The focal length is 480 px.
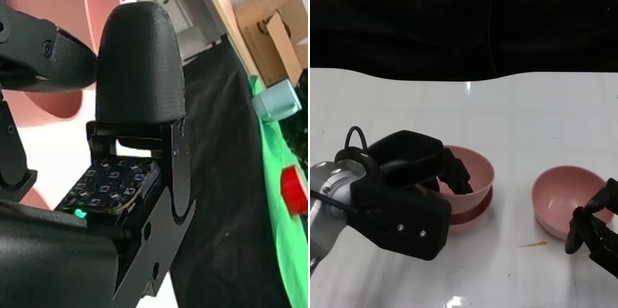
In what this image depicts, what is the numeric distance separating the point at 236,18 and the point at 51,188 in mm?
1823

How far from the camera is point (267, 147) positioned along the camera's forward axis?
992mm

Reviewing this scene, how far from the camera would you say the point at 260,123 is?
1026 mm

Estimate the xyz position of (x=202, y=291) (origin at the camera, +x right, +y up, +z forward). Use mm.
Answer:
(90, -259, 917)

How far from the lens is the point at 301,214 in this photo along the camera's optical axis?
3.253 feet

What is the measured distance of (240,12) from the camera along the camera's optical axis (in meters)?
2.076

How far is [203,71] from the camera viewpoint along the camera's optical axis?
3.719ft

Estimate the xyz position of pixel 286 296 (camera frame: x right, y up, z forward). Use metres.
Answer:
(0.226, -0.243, 0.837)

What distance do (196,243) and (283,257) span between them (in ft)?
0.582

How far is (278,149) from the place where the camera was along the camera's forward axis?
40.67 inches

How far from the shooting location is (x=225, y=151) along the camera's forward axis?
3.306 ft

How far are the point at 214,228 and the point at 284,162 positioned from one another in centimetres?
21.6

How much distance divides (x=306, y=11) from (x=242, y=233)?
1516mm

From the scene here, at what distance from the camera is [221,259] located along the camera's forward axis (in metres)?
0.921

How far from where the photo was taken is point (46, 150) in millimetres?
414

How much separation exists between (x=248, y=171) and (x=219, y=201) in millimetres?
83

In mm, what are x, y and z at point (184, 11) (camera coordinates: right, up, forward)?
(120, 574, 1905)
